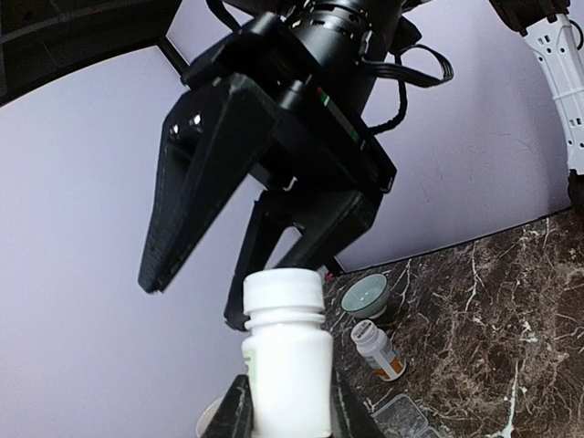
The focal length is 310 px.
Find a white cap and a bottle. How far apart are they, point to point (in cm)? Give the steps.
White cap: at (286, 286), depth ≈ 8.9 cm
Bottle: at (286, 350), depth ≈ 7.9 cm
Difference in the image plane ≈ 1.6 cm
Depth difference = 8.9 - 7.9 = 1.0 cm
Straight-line distance = √(difference in the image plane² + depth difference²) = √(1.6² + 1.0²) = 1.9 cm
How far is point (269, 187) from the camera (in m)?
0.169
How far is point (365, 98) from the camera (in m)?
0.137
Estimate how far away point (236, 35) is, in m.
0.097
